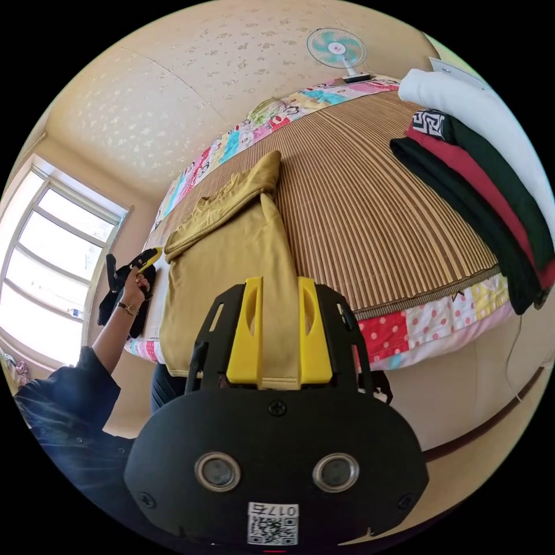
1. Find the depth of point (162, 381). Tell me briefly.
The picture puts point (162, 381) at a depth of 48.5cm.
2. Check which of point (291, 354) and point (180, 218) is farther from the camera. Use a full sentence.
Of point (291, 354) and point (180, 218), the one sitting further away is point (180, 218).
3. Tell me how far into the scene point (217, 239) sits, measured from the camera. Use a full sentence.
From where the picture was taken, point (217, 239) is about 45.6cm away.
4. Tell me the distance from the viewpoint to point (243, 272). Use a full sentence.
Seen from the camera, point (243, 272) lies at a depth of 34.6cm.
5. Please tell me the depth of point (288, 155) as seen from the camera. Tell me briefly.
The z-distance from the camera to point (288, 155) is 45.2cm.
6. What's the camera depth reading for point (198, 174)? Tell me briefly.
The distance between the lens and point (198, 174) is 95.4cm.
